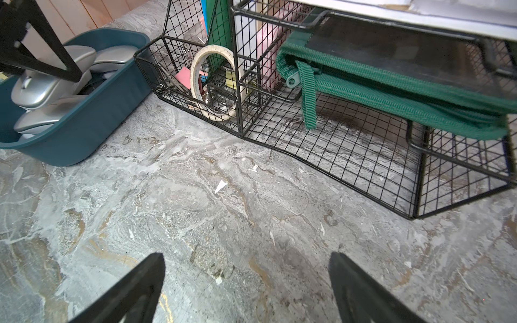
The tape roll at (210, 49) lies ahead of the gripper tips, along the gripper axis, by 21.0 centimetres.
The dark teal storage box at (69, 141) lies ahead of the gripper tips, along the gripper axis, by 15.2 centimetres.
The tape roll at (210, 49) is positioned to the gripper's left.
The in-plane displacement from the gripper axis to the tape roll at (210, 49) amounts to 5.2 centimetres to the left and 10.2 centimetres up.
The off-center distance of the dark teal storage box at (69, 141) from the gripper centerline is 23.3 centimetres to the left.
